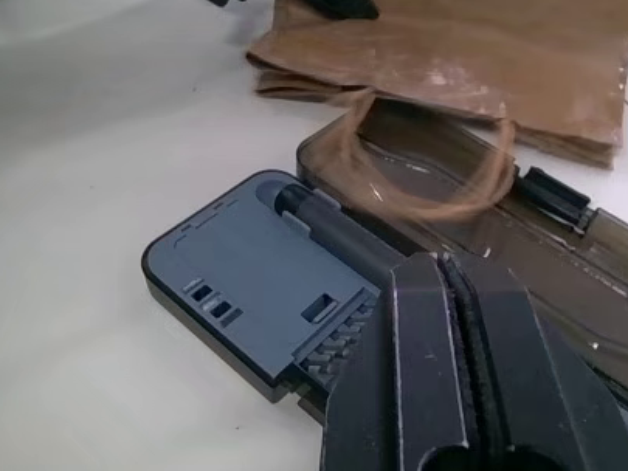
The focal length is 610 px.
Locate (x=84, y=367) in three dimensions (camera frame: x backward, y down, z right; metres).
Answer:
(-0.226, 0.048, -0.082)

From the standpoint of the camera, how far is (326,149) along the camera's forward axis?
0.296 metres

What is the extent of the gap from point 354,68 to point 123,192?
0.456 feet

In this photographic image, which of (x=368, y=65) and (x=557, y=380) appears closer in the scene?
(x=557, y=380)

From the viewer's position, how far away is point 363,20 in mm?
353

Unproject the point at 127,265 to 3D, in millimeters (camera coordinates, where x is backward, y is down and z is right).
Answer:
(-256, 12, -76)

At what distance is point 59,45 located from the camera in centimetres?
35.2

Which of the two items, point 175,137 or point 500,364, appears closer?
point 500,364

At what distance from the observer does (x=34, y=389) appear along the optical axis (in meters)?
0.220

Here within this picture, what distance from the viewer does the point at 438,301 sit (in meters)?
0.076

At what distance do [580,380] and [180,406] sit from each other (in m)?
0.176

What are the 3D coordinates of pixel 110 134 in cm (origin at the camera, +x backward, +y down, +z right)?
(-30.7, -5.0, -9.9)

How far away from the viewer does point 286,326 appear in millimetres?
223

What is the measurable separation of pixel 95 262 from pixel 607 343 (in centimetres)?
20.9

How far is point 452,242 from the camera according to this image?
267 mm

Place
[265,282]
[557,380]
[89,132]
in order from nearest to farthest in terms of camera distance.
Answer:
[557,380] → [265,282] → [89,132]

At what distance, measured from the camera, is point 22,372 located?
0.223m

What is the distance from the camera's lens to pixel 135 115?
318 millimetres

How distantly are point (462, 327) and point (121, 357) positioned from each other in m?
0.182

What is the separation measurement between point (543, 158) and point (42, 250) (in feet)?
0.812

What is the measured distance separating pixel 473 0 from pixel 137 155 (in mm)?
202

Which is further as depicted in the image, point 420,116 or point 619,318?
point 420,116

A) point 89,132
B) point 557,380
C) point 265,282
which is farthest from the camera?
point 89,132
